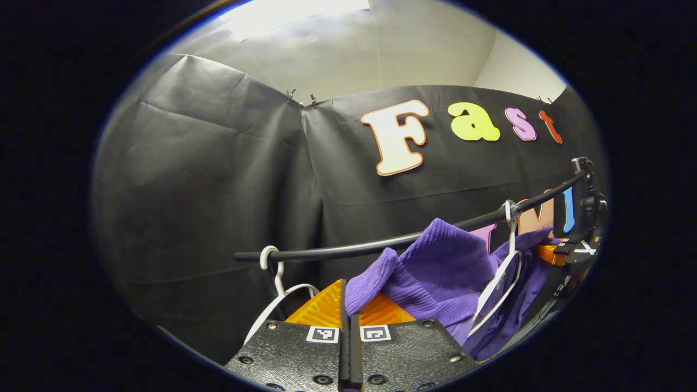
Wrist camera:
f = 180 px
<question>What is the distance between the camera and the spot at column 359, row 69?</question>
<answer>~135.3 cm</answer>
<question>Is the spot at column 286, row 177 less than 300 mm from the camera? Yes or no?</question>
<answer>no</answer>
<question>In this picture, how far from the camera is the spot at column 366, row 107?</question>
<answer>~65.8 cm</answer>
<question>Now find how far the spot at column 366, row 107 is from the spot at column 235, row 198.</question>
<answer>~64.6 cm</answer>
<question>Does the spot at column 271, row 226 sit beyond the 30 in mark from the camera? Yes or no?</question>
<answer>no</answer>
